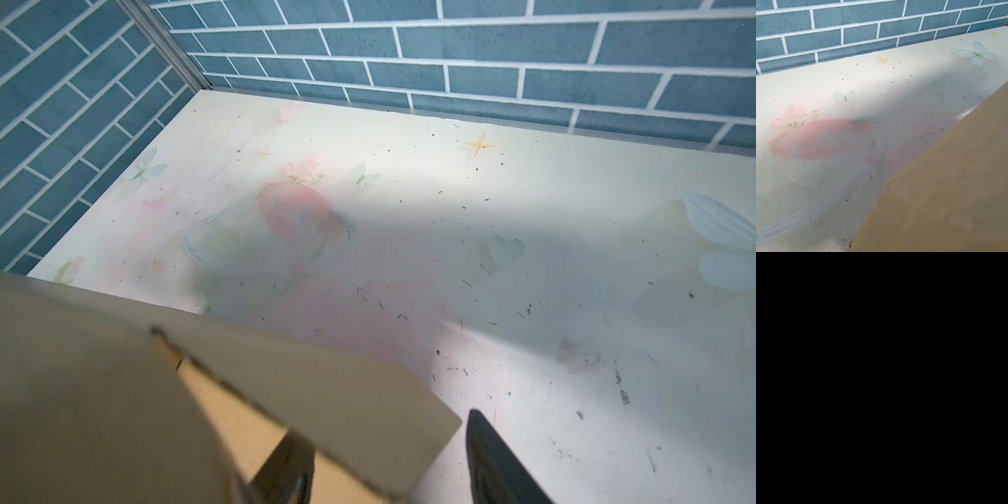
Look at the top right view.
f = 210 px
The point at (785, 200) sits 261 mm from the camera.
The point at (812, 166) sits 299 mm from the camera.
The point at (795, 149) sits 313 mm from the camera.
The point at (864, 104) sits 397 mm from the camera.
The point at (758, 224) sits 237 mm from the camera.
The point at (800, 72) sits 430 mm from the camera.
